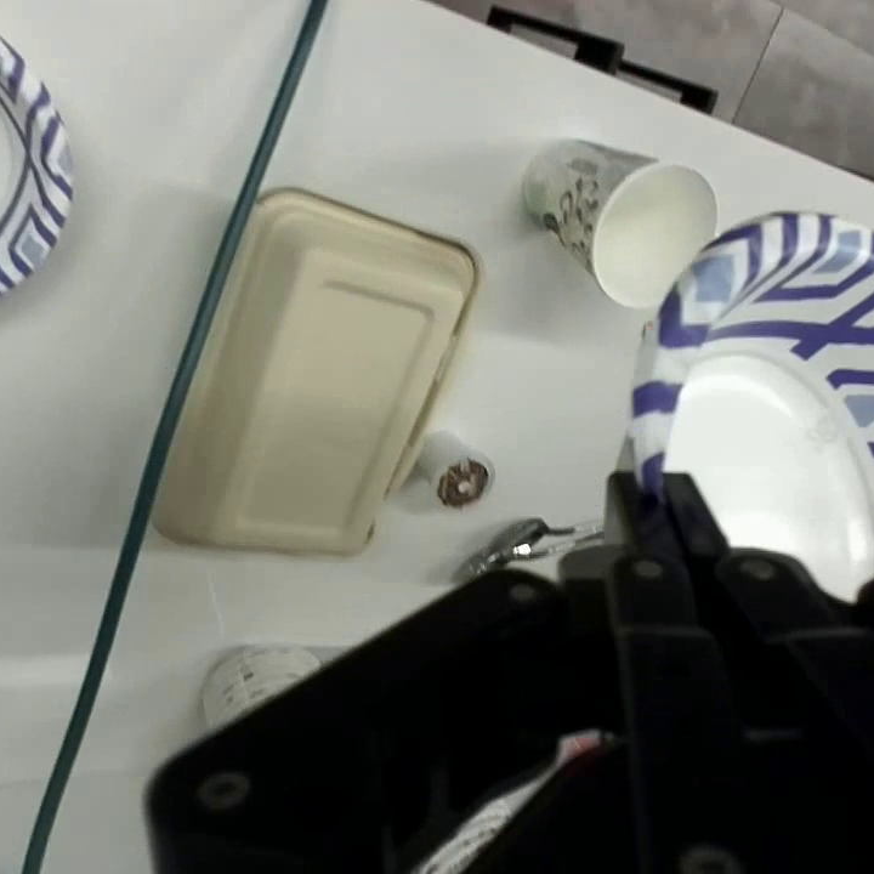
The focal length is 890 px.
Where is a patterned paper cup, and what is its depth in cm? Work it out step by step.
Pixel: (612, 219)
Edge pixels: (574, 257), (654, 159)
Apparent span = sqrt((654 - 574)^2 + (257 - 159)^2) = 127 px
Physical span: about 7.0 cm
Depth = focal length * physical span / apparent span = 890 * 7.0 / 127 = 49.1 cm
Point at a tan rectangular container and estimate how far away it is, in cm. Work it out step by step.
Pixel: (327, 382)
Edge pixels: (258, 551), (376, 216)
Apparent span = sqrt((376 - 258)^2 + (551 - 216)^2) = 355 px
Physical span: about 21.7 cm
Depth = focal length * physical span / apparent span = 890 * 21.7 / 355 = 54.4 cm
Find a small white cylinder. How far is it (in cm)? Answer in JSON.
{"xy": [441, 459], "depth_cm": 63.2}
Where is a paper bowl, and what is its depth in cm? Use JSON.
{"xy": [843, 414], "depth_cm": 23.5}
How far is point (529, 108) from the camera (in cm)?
56.5
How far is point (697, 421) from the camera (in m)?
0.223
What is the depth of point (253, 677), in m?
0.672
